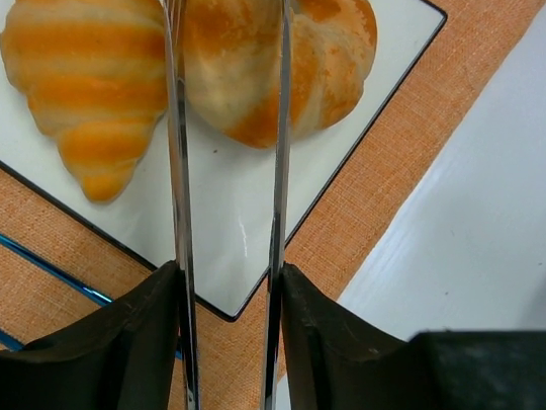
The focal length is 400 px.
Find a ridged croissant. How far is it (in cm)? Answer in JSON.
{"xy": [88, 70], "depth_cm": 16.8}
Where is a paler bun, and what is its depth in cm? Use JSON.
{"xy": [326, 50], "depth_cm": 17.9}
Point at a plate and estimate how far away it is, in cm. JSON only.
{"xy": [225, 223], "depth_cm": 21.9}
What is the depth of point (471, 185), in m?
0.27
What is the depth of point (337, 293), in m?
0.24
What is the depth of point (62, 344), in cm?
7.5
